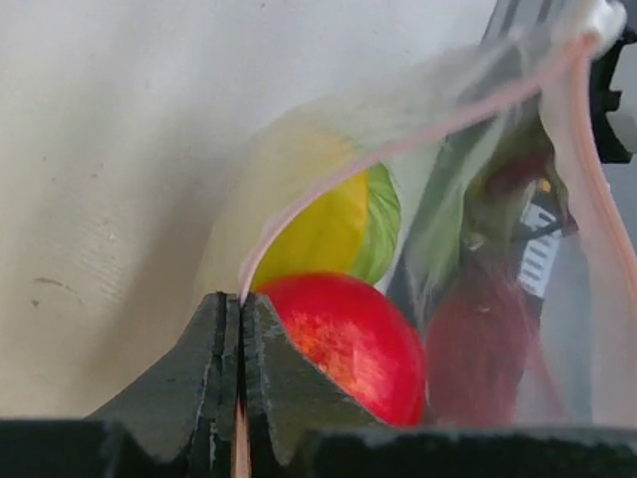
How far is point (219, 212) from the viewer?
472mm

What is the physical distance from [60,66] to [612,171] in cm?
48.8

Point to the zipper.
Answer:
(444, 134)

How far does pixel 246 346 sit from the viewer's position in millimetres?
108

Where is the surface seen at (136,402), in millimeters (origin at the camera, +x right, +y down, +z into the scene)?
(-24, 21, 82)

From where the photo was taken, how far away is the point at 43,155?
0.43 meters

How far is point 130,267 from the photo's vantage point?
1.464 feet

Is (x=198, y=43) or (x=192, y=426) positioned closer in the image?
(x=192, y=426)

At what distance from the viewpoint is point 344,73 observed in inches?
20.67

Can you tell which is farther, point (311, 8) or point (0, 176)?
point (311, 8)

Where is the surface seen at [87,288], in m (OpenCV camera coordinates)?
(-0.164, 0.034, 0.434)

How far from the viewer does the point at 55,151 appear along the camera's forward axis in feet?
1.44

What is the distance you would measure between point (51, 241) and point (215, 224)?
0.12 metres

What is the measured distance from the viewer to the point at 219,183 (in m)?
0.48

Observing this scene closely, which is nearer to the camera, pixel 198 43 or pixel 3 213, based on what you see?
pixel 3 213

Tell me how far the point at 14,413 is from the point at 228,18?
13.02 inches

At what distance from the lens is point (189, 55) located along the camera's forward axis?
1.581 feet

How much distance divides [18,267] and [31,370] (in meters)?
0.07
